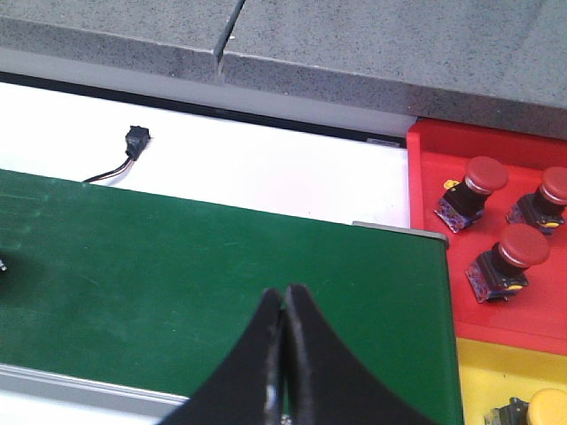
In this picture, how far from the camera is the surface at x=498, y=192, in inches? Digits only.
18.8
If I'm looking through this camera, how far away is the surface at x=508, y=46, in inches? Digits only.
19.4
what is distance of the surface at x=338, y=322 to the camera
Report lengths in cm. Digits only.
30.4
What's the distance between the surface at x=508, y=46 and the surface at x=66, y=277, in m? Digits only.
0.498
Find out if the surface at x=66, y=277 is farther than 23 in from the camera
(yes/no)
No
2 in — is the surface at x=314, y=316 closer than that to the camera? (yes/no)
No
